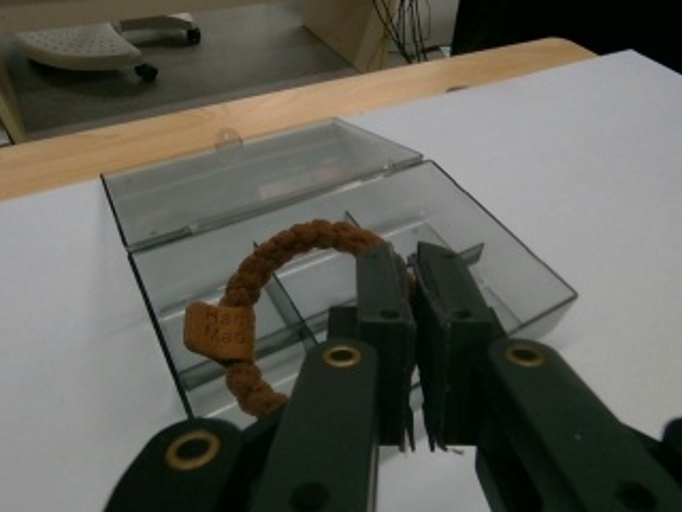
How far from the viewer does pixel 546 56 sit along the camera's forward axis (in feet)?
1.837

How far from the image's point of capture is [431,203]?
0.301 metres

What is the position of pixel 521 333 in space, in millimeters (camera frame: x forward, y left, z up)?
(212, -84, -36)

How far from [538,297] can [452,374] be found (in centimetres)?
18.7

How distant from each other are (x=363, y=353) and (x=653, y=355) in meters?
0.254

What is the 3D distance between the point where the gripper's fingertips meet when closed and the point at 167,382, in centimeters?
15.7

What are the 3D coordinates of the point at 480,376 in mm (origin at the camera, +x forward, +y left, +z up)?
(73, -22, -19)

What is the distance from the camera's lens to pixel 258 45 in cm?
191.2

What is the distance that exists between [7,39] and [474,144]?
199.9 cm

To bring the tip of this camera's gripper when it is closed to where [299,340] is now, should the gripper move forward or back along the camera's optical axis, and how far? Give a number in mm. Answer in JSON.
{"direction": "forward", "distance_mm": 122}

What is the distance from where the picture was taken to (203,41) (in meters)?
1.903

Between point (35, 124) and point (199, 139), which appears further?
point (35, 124)

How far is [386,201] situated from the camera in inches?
11.68

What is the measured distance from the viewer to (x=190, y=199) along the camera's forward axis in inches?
11.39

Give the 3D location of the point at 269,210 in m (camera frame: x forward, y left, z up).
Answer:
(0.252, 0.038, 0.025)

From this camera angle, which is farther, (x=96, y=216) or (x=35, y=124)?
(x=35, y=124)

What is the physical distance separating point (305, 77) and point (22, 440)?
5.654 ft

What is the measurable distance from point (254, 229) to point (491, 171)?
20.3 cm

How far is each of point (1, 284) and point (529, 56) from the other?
1.888 feet

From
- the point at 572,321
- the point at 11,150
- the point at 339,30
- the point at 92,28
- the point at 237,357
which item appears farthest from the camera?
the point at 339,30

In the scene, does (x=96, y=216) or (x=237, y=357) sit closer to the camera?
(x=237, y=357)

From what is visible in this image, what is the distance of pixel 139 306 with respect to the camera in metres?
0.253

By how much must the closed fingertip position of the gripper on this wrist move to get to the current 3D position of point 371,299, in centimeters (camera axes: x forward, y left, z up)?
(-2.8, 0.8, -0.1)

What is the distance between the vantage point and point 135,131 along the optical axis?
0.397 metres

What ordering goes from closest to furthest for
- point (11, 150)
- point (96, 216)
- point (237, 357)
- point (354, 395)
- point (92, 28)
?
point (354, 395), point (237, 357), point (96, 216), point (11, 150), point (92, 28)

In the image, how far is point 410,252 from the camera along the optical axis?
29.2 cm

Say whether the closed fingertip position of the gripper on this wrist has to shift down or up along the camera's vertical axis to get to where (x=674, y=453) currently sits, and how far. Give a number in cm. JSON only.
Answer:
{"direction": "down", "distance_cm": 1.7}
